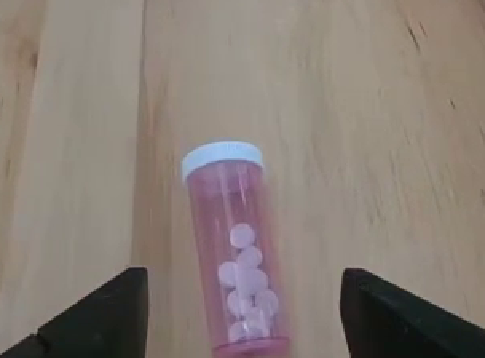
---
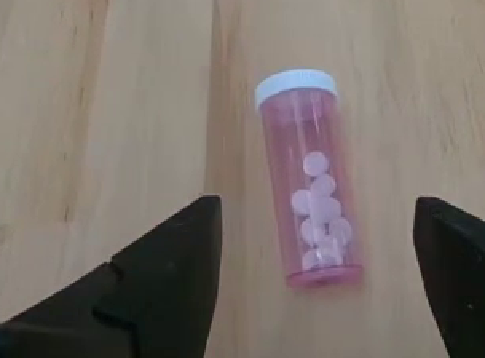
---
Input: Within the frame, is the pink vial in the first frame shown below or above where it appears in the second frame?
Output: Below.
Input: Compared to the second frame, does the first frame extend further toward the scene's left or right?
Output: Right.
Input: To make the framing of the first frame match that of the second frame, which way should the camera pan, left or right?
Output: Left.
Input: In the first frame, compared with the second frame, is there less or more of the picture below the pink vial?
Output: Less.
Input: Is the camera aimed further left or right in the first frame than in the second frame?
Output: Right.
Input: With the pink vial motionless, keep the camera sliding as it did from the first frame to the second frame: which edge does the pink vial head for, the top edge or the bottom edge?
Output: The top edge.
